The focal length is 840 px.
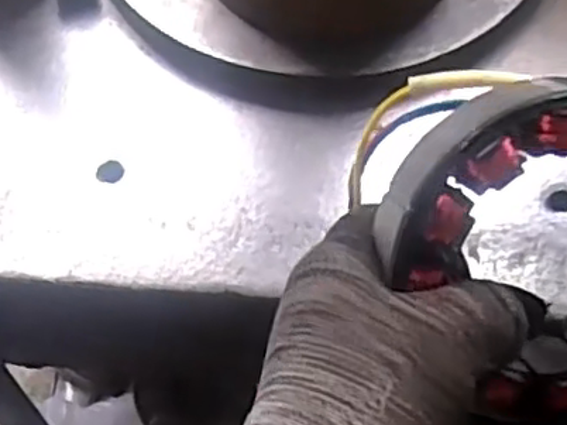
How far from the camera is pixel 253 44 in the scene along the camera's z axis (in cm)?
44.5

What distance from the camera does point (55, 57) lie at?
46.2 centimetres

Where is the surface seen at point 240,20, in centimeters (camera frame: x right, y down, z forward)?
(-2.3, -10.1, 45.3)

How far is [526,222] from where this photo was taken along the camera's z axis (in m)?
0.421

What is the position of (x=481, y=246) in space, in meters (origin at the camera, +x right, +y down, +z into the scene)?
(0.095, 0.017, 0.414)

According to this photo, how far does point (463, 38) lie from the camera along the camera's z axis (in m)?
0.448

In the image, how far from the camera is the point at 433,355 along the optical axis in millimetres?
249

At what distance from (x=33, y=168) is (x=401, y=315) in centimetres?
24.2

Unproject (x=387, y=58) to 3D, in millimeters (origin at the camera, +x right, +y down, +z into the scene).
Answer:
(52, -78, 442)

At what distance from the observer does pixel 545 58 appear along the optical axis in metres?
0.469

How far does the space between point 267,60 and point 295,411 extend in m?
0.239

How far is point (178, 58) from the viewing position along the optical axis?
0.458 m

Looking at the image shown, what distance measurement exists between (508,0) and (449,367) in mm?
272

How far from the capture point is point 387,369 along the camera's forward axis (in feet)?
0.800

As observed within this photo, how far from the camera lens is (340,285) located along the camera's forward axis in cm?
27.4
